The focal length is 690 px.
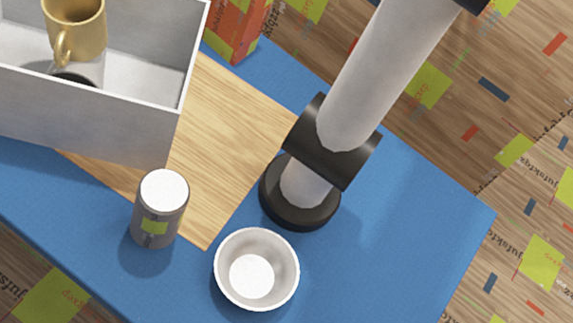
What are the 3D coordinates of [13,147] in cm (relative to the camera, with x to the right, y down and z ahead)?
(-38.2, -2.0, 98.4)

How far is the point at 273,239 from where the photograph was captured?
99.4 cm

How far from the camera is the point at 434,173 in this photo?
3.824ft

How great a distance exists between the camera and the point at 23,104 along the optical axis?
2.991 feet

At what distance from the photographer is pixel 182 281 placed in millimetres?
958

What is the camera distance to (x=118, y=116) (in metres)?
0.905

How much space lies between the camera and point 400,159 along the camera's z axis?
3.808ft

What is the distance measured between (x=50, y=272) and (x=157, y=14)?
2.464 ft

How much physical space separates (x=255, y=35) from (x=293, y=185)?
289mm

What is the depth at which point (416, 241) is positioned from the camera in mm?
1091

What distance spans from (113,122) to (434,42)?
443mm

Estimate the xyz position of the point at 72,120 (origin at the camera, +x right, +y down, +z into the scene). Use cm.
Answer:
(-28.4, -5.5, 92.7)

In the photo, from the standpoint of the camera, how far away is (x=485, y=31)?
1.236 metres

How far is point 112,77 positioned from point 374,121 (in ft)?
1.504

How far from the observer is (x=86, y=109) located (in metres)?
0.901

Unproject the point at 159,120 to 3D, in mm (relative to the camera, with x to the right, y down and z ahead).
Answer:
(-164, -54, 900)
